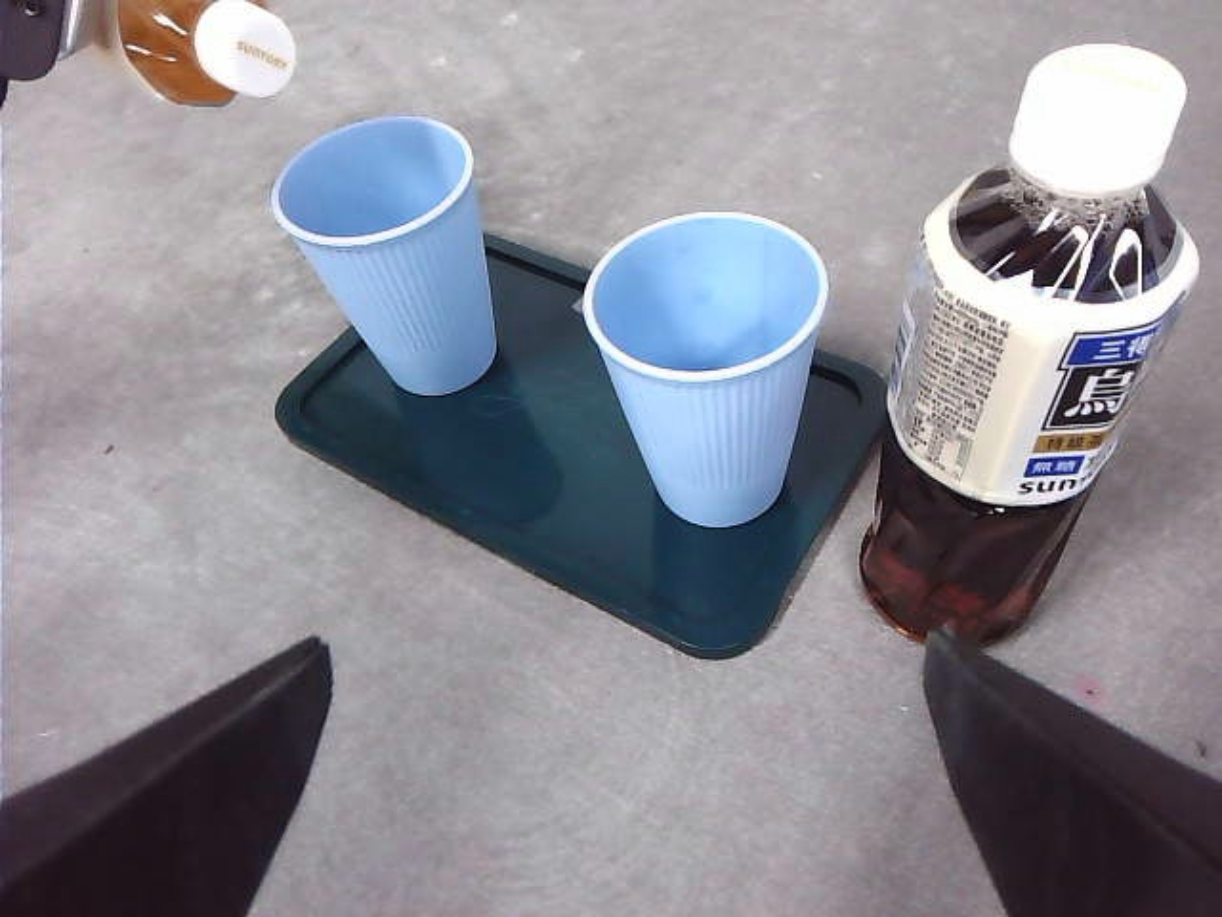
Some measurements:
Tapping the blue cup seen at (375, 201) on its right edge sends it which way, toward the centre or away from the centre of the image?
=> away from the centre
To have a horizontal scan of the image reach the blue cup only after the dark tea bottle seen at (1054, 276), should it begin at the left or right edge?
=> right
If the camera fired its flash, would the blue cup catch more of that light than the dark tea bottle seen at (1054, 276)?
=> no
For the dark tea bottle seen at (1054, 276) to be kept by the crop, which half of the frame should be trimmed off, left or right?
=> left
